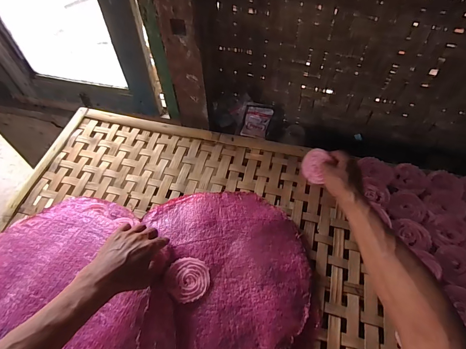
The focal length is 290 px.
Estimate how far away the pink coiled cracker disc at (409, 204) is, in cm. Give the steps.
Opposite edges: (387, 208), (426, 208)
Actual span ≈ 8.1 cm
Span in pixels = 426 − 387 = 39 px
Depth = focal length × actual span / span in pixels = 290 × 8.1 / 39 = 60.2 cm
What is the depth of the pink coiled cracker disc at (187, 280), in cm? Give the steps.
Opposite edges: (163, 280), (210, 280)
Actual span ≈ 8.3 cm
Span in pixels = 210 − 163 = 47 px
Depth = focal length × actual span / span in pixels = 290 × 8.3 / 47 = 51.2 cm
